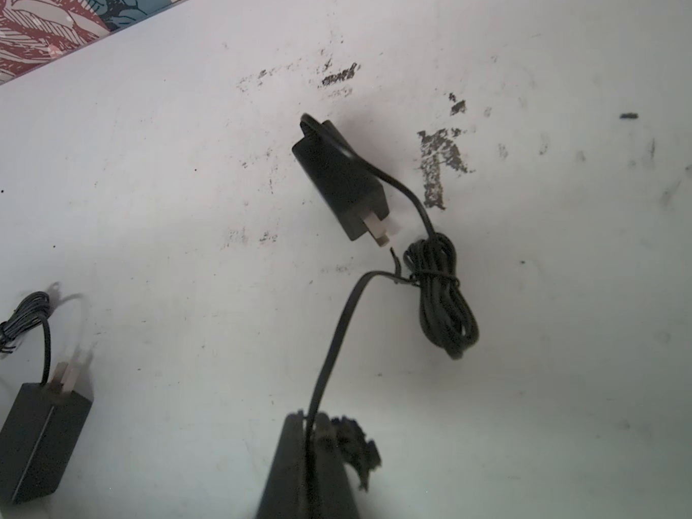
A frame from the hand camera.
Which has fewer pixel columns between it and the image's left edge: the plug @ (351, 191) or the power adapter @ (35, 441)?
the power adapter
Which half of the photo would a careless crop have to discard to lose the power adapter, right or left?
left
